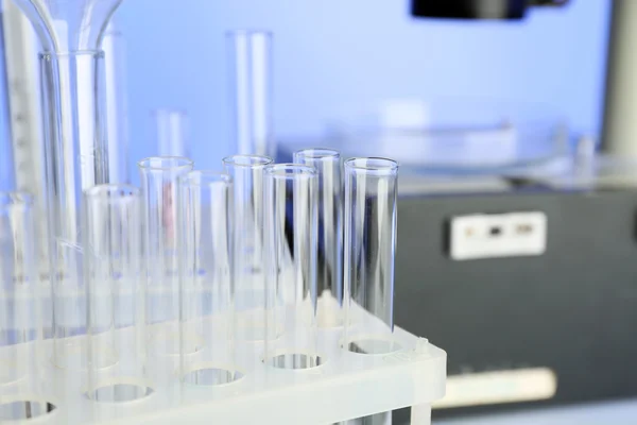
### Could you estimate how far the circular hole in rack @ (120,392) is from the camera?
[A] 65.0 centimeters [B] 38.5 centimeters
[B]

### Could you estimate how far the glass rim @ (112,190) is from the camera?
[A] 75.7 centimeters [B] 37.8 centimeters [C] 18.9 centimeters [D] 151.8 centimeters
[B]

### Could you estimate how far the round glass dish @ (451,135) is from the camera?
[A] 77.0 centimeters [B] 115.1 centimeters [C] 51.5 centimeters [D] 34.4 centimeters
[A]

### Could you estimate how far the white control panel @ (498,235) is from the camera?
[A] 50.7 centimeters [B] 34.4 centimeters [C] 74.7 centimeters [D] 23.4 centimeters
[C]

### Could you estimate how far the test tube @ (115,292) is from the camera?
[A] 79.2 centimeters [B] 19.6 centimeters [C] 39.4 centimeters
[C]

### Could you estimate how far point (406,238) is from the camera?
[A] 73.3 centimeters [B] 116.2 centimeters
[A]

